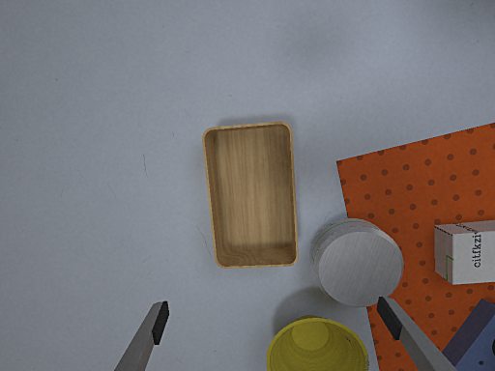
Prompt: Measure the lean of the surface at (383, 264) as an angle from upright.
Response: 90 deg.

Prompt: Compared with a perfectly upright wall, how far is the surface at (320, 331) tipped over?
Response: 90 deg.

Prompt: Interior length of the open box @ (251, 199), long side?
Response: 13.2 cm.

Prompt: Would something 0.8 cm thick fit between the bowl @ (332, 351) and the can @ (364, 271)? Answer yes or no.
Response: Yes.

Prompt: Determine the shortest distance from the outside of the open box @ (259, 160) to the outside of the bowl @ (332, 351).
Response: 5.5 cm.

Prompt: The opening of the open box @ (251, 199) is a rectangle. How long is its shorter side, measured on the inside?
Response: 7.7 cm.

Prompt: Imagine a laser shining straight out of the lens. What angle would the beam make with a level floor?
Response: 80 deg.

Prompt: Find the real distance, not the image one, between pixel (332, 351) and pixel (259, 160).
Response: 22.8 cm.

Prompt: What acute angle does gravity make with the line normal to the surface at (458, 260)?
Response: 1 deg.

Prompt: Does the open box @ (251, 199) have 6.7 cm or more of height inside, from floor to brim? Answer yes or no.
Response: No.

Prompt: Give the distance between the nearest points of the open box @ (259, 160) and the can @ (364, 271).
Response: 1.7 cm.

